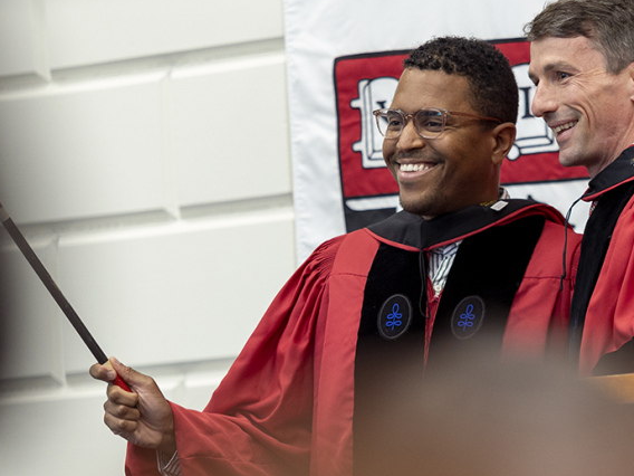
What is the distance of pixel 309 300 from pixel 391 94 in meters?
1.80

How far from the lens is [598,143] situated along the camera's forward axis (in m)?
5.08

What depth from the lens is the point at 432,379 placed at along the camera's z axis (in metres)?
1.11

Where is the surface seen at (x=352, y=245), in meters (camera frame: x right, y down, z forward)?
(0.09, 0.02, 5.91)

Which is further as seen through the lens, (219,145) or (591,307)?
(219,145)

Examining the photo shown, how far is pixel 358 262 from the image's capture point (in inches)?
227

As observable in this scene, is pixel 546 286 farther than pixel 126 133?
No

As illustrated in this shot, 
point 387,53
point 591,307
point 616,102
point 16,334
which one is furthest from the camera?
point 387,53

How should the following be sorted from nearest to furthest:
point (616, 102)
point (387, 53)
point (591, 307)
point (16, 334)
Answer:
1. point (16, 334)
2. point (591, 307)
3. point (616, 102)
4. point (387, 53)

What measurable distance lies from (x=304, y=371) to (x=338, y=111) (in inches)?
88.7

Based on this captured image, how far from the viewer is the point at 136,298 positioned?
8291 mm

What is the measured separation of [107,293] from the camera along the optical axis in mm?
876

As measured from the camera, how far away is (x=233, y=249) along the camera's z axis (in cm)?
819

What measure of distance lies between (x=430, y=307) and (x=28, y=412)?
14.8ft

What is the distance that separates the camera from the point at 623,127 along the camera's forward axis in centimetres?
506

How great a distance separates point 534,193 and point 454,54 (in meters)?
1.75

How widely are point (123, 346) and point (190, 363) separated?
262 millimetres

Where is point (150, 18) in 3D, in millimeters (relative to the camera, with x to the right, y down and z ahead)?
(-612, -805, 8439)

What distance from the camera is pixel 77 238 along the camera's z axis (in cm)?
71

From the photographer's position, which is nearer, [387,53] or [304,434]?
[304,434]

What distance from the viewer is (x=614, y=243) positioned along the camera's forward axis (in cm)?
437

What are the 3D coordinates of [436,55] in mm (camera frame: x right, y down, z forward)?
(295, -449, 5638)

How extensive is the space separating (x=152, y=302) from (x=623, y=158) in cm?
376
